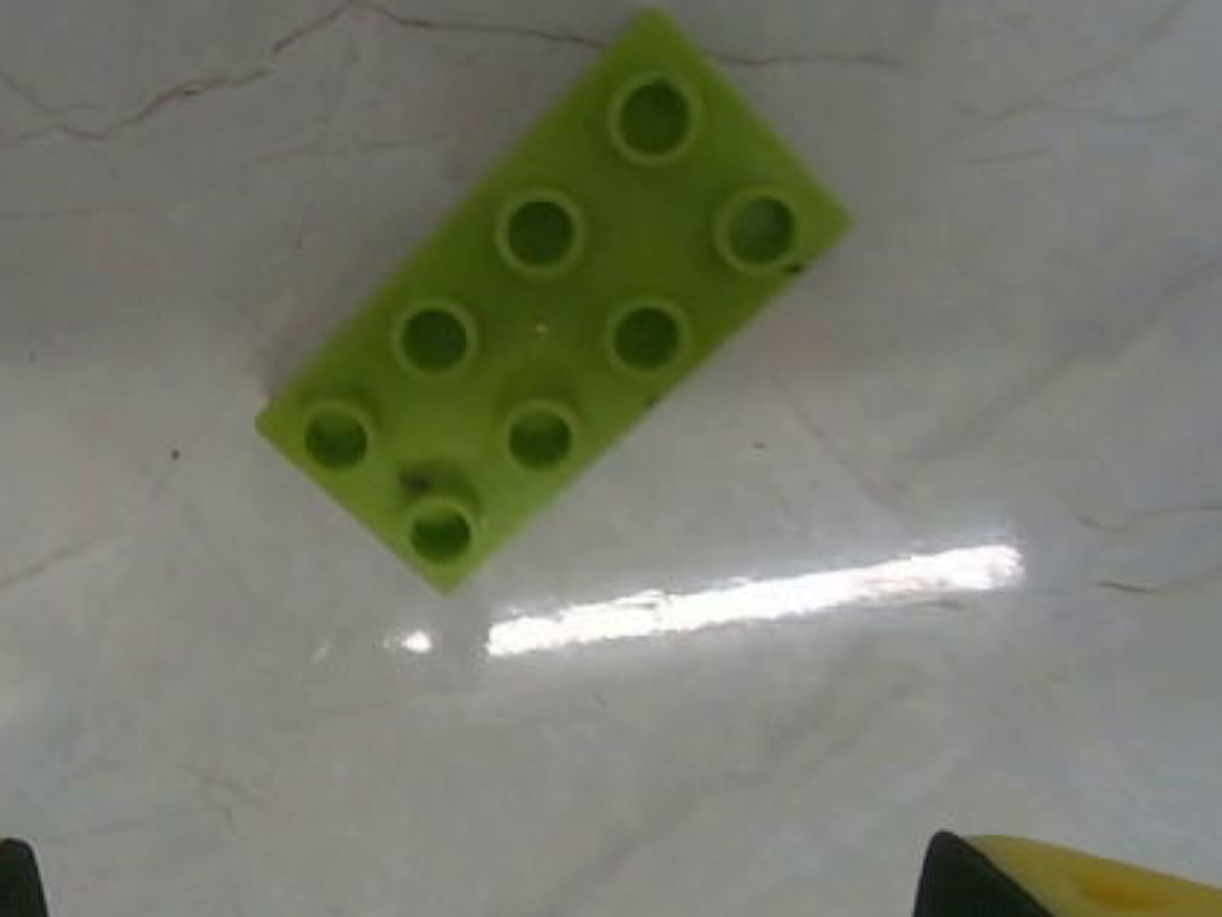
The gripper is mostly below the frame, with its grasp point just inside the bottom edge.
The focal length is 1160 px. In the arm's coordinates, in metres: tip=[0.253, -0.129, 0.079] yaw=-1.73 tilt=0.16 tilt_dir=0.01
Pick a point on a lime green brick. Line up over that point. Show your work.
Lime green brick: pixel (552, 300)
Going straight down, the gripper lands at: (490, 600)
Gap right in the picture ≈ 0.006 m
Gap up in the picture ≈ 0.042 m
Picture right, in the arm's axes = (cos(yaw), sin(yaw)) = (cos(-1.73), sin(-1.73)) = (-0.159, -0.987)
Picture up, in the arm's axes = (-sin(yaw), cos(yaw)) = (0.987, -0.159)
Move = gap right * picture right + gap up * picture up = 0.006 * (-0.159, -0.987) + 0.042 * (0.987, -0.159) = (0.041, -0.013) m
Target = tip + move = (0.253, -0.129) + (0.041, -0.013) = (0.294, -0.142) m
Distance to move = sqrt(0.041^2 + (-0.013)^2) = 0.043 m
Lined up before moving (within 0.02 m)? 0.043 >= 0.02, so no
